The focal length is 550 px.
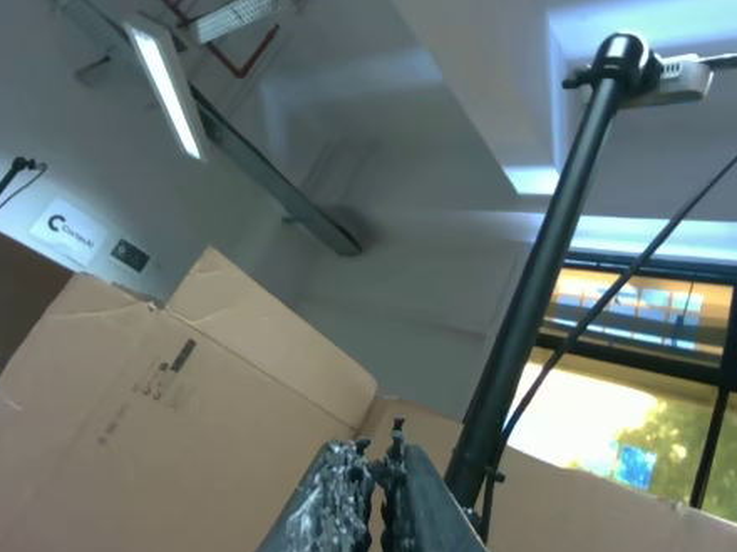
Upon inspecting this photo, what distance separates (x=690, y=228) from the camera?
8.466 ft

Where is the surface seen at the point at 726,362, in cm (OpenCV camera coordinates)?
(176.1, 42.5, 260.7)

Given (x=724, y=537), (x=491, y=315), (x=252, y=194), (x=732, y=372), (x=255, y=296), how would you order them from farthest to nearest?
1. (x=252, y=194)
2. (x=491, y=315)
3. (x=732, y=372)
4. (x=255, y=296)
5. (x=724, y=537)

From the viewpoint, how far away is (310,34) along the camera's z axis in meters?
3.491

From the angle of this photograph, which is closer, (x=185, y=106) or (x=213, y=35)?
(x=213, y=35)

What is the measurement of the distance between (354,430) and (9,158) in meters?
3.137

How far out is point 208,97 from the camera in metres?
3.504

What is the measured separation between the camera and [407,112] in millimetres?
3828

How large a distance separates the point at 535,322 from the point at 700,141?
9.581 feet

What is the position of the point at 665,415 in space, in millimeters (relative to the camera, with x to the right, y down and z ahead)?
(1503, 707, 2693)

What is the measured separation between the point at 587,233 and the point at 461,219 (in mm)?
846

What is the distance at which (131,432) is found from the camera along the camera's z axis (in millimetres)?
970

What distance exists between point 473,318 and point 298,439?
2321 mm

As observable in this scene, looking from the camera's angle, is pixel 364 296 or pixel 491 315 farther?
pixel 364 296

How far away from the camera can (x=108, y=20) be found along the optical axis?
9.652ft

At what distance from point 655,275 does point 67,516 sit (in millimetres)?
3048

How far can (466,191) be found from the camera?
11.715ft

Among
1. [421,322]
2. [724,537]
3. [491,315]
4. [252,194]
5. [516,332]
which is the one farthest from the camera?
[252,194]

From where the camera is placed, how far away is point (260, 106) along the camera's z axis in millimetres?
4220

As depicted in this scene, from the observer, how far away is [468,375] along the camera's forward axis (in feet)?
10.659

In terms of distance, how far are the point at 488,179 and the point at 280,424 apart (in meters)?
2.660

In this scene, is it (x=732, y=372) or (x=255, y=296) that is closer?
(x=255, y=296)

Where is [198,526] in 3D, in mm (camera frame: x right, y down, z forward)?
(-341, 504, 1103)
